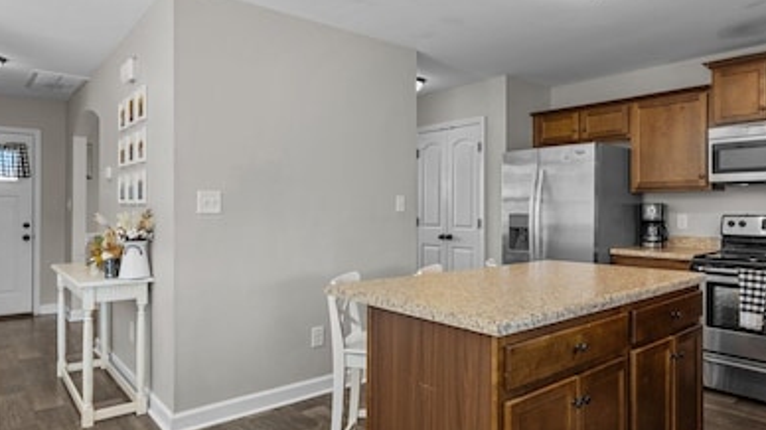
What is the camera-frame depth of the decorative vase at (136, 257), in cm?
310.8
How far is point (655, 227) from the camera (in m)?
4.441
